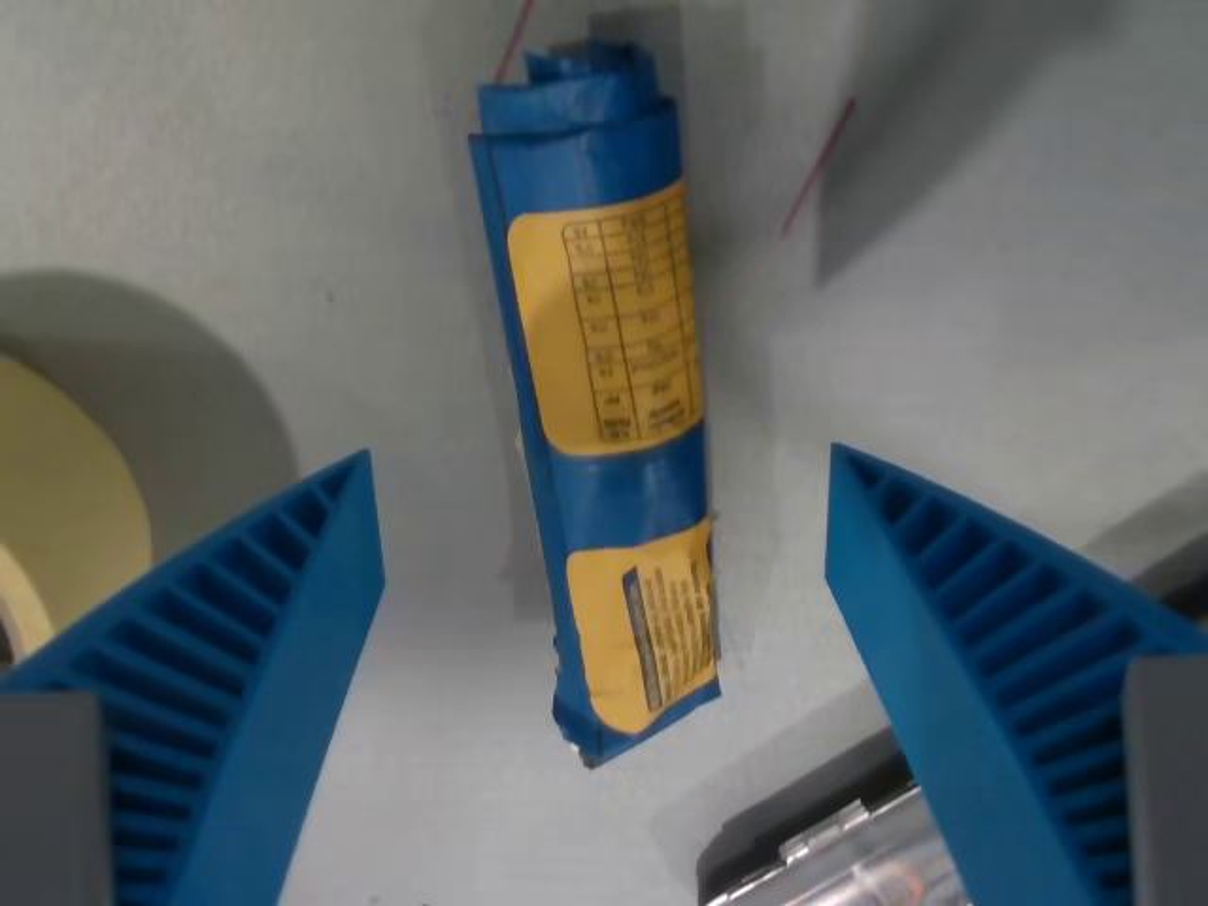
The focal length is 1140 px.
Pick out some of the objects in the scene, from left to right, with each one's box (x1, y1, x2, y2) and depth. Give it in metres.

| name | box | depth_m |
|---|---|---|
| masking tape roll | [0, 359, 151, 661] | 0.233 |
| clear plastic case | [710, 787, 970, 906] | 0.288 |

